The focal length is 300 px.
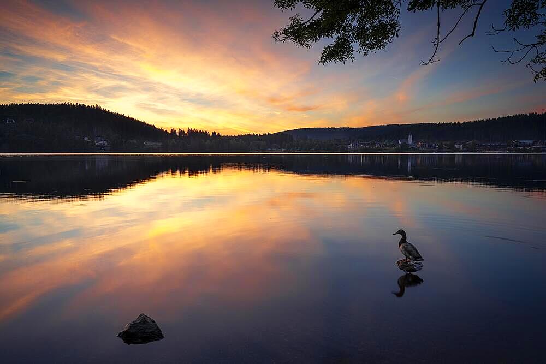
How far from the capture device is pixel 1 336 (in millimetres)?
8258

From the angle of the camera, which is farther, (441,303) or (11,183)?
(11,183)

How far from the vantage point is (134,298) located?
10.4 m

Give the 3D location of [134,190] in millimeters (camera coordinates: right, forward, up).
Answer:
(-17371, 37469, -1092)

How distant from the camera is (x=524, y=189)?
124 feet

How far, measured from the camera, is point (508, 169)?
234 feet

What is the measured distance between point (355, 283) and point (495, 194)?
31.6m

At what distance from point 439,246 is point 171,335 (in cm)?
1414

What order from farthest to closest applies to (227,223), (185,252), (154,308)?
(227,223)
(185,252)
(154,308)

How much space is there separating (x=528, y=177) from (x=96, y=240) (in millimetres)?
65456

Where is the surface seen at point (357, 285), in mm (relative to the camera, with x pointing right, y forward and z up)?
(3200, 11297, -3910)

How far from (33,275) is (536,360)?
17081 mm

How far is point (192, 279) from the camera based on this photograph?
12062 mm

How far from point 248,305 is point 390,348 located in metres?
4.47

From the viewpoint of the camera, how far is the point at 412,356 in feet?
24.6

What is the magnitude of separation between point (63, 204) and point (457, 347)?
31.1 metres

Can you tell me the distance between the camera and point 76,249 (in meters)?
15.7

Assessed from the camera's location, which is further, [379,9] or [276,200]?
[276,200]

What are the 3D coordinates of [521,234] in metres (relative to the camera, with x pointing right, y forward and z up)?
(15.38, 18.58, -3.25)

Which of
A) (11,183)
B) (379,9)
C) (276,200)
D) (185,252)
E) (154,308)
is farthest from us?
(11,183)

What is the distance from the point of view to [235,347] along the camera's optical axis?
7867 millimetres

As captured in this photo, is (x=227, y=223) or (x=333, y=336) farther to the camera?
(x=227, y=223)

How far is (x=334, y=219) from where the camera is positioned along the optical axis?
22328mm
